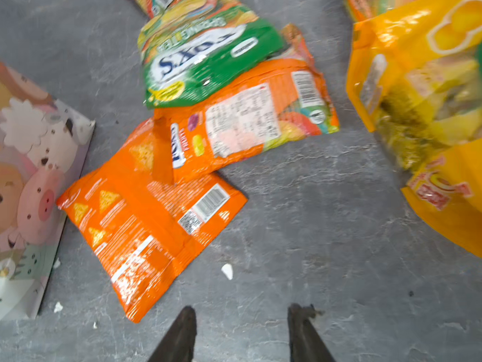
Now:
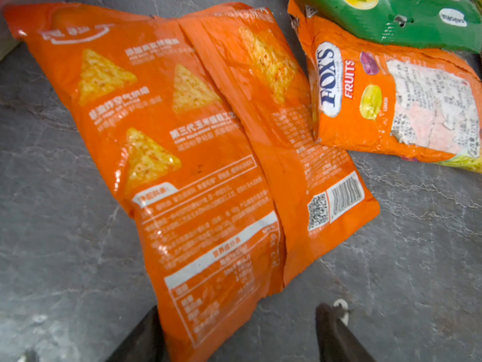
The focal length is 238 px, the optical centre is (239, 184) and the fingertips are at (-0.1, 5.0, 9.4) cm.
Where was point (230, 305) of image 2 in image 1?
[145, 283]
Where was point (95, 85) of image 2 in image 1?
[78, 216]
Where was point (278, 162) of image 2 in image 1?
[148, 210]
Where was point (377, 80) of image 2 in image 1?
[197, 130]
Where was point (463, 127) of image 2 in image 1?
[259, 123]
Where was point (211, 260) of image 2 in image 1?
[125, 267]
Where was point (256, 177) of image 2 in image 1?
[137, 223]
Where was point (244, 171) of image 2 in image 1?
[131, 223]
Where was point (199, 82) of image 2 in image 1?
[109, 193]
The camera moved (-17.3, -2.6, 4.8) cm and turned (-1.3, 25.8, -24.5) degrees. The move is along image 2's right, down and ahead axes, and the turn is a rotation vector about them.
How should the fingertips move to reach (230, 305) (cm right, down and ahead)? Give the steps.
Same point in image 1: (145, 283)
Lens distortion: small
With the camera's turn undone = (145, 283) rotated by (1.3, -25.8, 24.5) degrees = (-68, 221)
Parallax in x = -68 - 230 = -298 px
Pixels from centre = -68 - 239 = -307 px
Depth = (focal length * move right - pixels from centre * move ahead) / parallax = (238 * (-17.3) - (-307) * 4.8) / (-298) = (-4117.4 - (-1473.6)) / (-298) = -2643.8 / (-298) = 8.9 cm
Right of the camera ~ -0.3 cm
Down from the camera ~ 4.2 cm
Offset = (right, down, depth) - fingertips = (-0.3, 4.2, 8.9) - (-0.1, 5.0, 9.4) = (-0.2, -0.8, -0.5) cm
Between the fingers? yes
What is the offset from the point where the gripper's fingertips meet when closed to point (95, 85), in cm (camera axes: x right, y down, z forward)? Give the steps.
Same point in image 1: (78, 216)
Lens distortion: small
With the camera's turn undone = (78, 216) rotated by (1.3, -25.8, 24.5) degrees = (-164, 82)
Parallax in x = -164 - 95 = -259 px
Pixels from centre = -164 - 239 = -403 px
Depth = (focal length * move right - pixels from centre * move ahead) / parallax = (238 * (-17.3) - (-403) * 4.8) / (-259) = (-4117.4 - (-1934.4)) / (-259) = -2183 / (-259) = 8.4 cm
Right of the camera ~ -5.2 cm
Down from the camera ~ -3.3 cm
Offset = (right, down, depth) - fingertips = (-5.2, -3.3, 8.4) - (-0.1, 5.0, 9.4) = (-5.1, -8.3, -1.0) cm
Between the fingers? no
